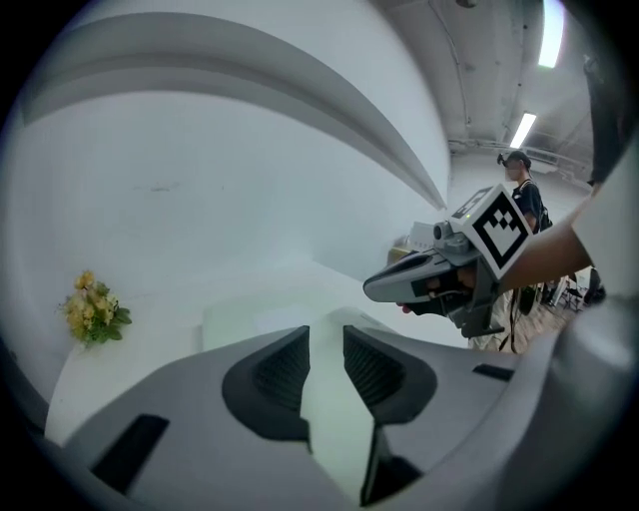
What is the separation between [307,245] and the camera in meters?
0.631

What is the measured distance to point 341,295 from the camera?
0.405 metres

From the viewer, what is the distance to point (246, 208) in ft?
1.402

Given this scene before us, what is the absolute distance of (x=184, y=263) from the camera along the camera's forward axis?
0.338 metres

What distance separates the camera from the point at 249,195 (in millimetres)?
422

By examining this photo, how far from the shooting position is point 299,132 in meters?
0.461

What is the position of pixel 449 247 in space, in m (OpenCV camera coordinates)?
(0.137, -0.009, 0.135)

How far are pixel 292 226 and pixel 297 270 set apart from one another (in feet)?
0.559

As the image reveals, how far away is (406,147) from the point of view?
79.0 cm

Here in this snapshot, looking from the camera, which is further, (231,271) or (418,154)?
(418,154)

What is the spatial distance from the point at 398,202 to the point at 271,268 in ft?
3.874

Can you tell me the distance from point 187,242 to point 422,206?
2363mm

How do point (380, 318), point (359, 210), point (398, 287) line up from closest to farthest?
point (398, 287) < point (380, 318) < point (359, 210)

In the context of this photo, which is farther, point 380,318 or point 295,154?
point 295,154

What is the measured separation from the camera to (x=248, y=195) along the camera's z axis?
16.51 inches

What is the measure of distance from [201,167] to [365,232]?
2.836 ft

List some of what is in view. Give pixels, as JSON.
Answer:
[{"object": "flowers", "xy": [94, 309]}, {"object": "folder", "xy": [250, 317]}]

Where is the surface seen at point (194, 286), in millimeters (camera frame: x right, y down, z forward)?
(-381, 94, 362)
